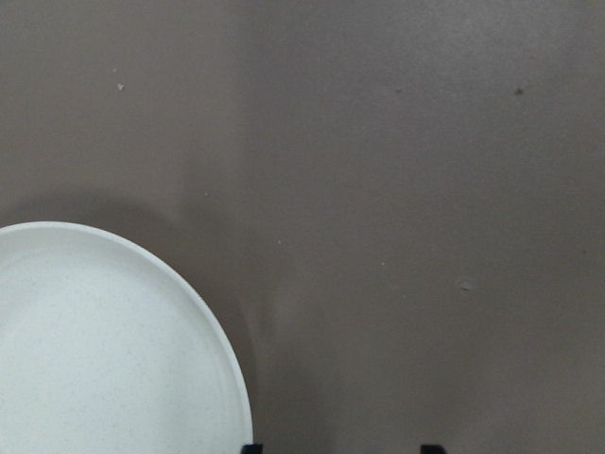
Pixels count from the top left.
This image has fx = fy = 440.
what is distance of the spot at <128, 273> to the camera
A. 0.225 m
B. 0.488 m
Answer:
A
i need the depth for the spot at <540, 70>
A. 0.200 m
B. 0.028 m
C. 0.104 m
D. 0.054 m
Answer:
A
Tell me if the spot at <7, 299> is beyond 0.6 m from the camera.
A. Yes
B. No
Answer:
B
